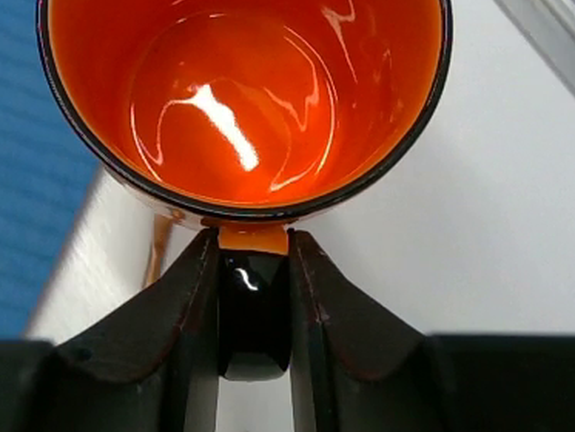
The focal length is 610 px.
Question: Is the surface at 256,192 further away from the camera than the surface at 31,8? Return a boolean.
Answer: false

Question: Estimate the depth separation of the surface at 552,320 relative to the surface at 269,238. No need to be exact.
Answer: 0.18m

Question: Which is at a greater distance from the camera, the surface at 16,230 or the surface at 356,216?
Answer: the surface at 356,216

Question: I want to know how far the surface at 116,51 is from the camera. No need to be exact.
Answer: 0.16m

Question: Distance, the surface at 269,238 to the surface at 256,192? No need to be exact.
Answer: 0.05m

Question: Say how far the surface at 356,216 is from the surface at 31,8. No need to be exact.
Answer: 0.19m

